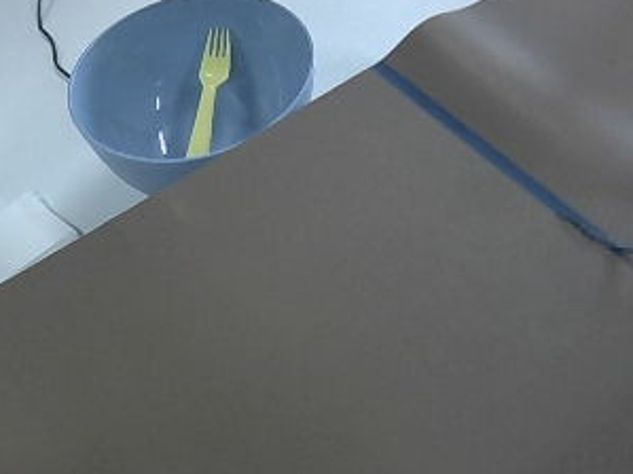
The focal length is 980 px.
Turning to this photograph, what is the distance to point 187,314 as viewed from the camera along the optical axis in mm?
613

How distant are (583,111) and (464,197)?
110 millimetres

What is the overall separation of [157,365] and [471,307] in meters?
0.192

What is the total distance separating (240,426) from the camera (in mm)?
555

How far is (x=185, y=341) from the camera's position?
1.964 ft

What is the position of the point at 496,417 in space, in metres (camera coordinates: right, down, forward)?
(0.099, 0.100, 0.543)

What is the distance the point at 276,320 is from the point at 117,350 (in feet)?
0.328

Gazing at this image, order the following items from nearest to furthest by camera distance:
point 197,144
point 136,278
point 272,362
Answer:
point 272,362
point 136,278
point 197,144

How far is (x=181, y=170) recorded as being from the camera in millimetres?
705

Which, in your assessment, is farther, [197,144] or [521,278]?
[197,144]

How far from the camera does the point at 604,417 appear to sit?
53.6 cm

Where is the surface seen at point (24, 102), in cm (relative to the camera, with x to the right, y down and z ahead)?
(-27.4, -12.6, 92.7)

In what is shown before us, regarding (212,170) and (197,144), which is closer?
(212,170)

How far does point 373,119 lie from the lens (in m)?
0.706

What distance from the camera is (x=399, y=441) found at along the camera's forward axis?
53.9 centimetres

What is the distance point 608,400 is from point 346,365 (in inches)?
5.78

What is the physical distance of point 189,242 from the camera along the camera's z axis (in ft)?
2.134

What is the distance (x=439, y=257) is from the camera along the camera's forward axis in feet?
2.035

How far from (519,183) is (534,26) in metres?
0.155

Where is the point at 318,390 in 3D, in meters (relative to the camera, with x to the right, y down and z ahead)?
(0.001, 0.089, 0.566)

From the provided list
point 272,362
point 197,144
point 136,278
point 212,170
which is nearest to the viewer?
point 272,362

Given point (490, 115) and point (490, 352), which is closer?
point (490, 352)

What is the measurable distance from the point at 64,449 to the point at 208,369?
0.317ft
